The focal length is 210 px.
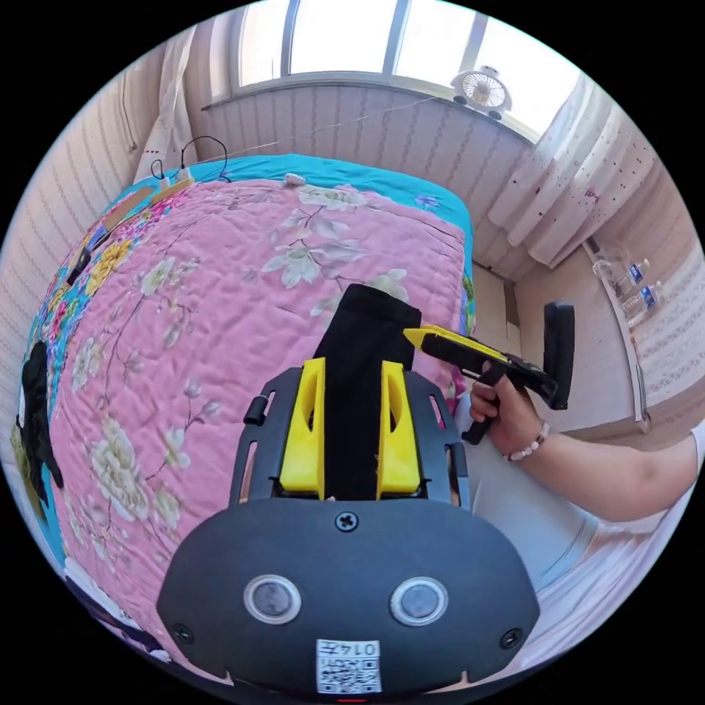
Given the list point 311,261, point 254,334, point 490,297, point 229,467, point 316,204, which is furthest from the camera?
point 490,297

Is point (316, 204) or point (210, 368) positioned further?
point (316, 204)

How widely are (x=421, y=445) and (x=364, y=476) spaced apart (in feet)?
0.658

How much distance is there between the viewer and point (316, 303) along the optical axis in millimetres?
325

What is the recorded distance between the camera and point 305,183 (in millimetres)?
476

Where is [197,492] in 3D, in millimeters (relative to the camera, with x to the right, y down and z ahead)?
(-222, 186, 204)

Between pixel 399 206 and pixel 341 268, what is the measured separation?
11.85 inches

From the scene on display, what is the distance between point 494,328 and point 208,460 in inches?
62.51

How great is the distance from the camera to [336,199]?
0.453 metres

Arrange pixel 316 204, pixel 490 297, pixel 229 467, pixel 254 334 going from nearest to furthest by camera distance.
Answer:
pixel 229 467 < pixel 254 334 < pixel 316 204 < pixel 490 297

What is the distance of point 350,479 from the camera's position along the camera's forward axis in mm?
236

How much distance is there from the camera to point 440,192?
52.6cm

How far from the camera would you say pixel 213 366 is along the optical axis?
272 millimetres

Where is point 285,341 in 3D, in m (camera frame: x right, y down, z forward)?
(-0.103, -0.028, 0.297)

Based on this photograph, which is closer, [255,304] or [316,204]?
[255,304]

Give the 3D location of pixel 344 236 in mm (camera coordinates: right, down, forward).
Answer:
(-21, -259, 391)

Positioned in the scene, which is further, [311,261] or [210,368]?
[311,261]

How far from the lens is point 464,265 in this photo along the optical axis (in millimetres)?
412

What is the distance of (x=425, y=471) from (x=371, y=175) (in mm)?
795

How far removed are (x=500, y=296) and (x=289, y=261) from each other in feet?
5.360

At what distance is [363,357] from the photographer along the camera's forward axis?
0.293m

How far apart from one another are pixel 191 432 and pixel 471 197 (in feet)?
5.377

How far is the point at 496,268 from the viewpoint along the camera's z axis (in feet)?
4.383
